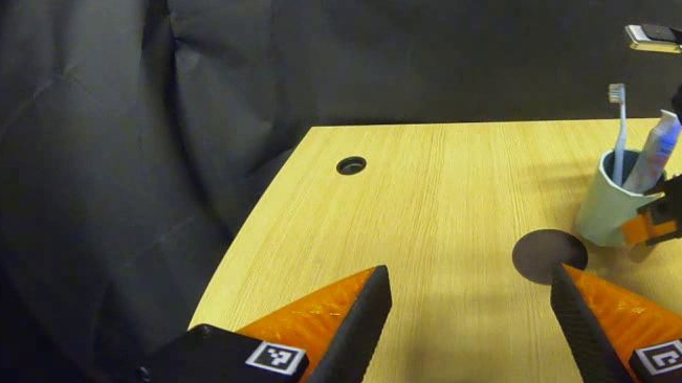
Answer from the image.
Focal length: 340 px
### Is the distance from the camera to the point at [469, 379] greater than the distance to the point at [432, 197]?
no

### Tell me: the wooden table at [430, 209] or the cup at [608, 204], which is nearer the camera?
the cup

### Need depth of the point at [471, 169] from the camera.
18.6 in

### Report the point-to-point distance between the point at [557, 145] and the cup at [608, 204].
10.0 in

### the point at [245, 284] or the coaster at [548, 254] nearer to camera
the coaster at [548, 254]

### I'd like the distance from the camera to the point at [405, 338].
12.0 in

### How far is the coaster at [548, 254] located from the wooden table at [430, 209]?
6.6 in

